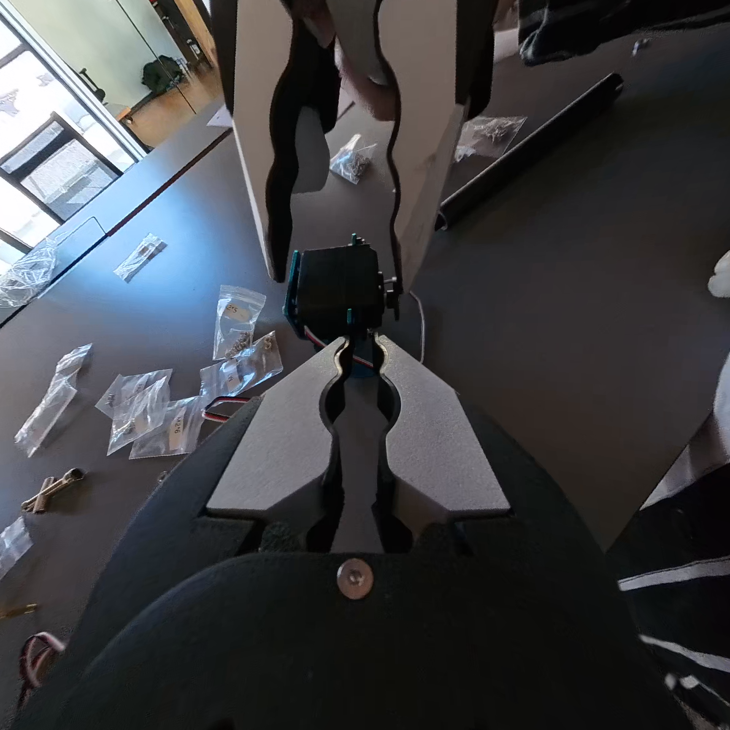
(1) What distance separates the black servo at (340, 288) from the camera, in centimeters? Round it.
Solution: It's about 14 centimeters away.
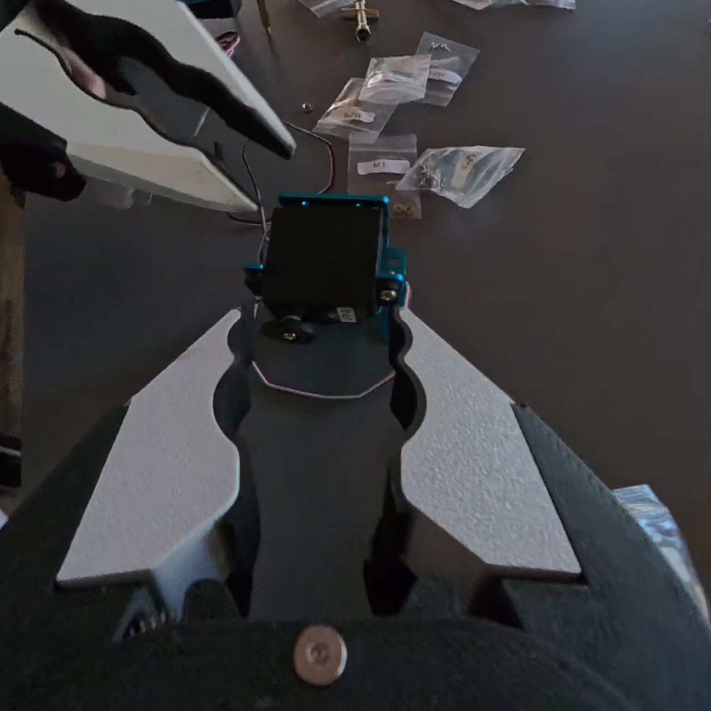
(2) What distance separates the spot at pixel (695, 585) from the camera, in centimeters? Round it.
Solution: It's about 15 centimeters away.
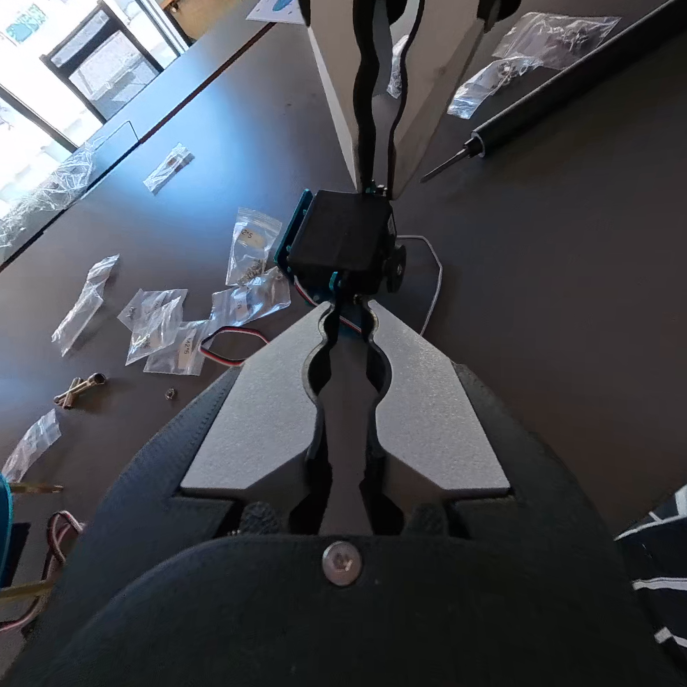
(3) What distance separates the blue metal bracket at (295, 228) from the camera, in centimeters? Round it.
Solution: It's about 15 centimeters away.
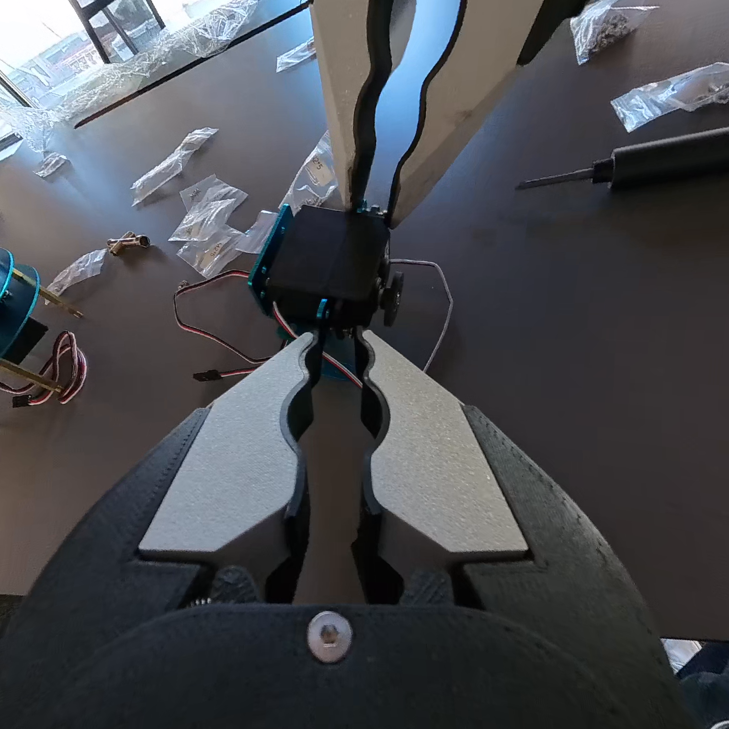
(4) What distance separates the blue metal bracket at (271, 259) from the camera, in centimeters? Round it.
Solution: It's about 15 centimeters away.
